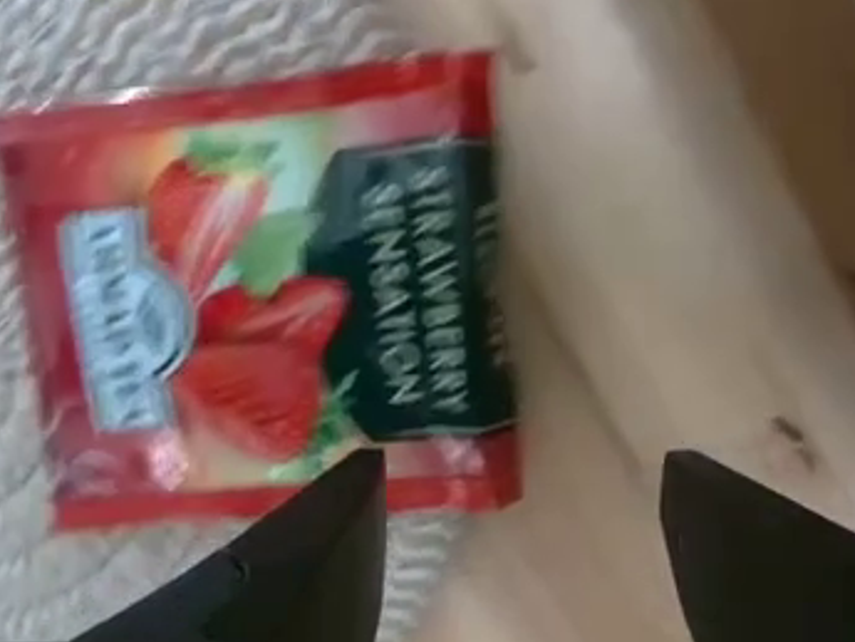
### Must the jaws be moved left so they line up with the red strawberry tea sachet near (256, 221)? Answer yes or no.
Yes

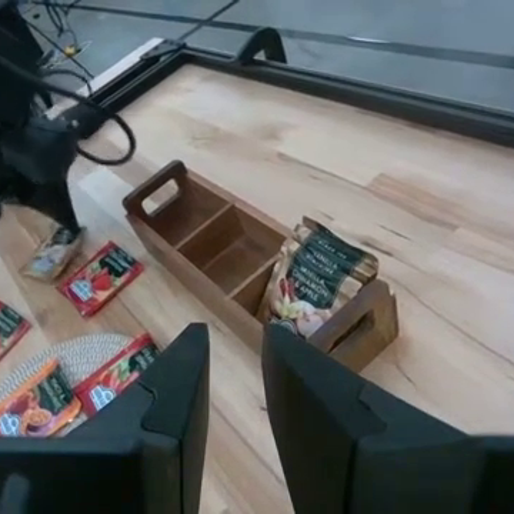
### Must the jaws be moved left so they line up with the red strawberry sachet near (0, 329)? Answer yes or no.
Yes

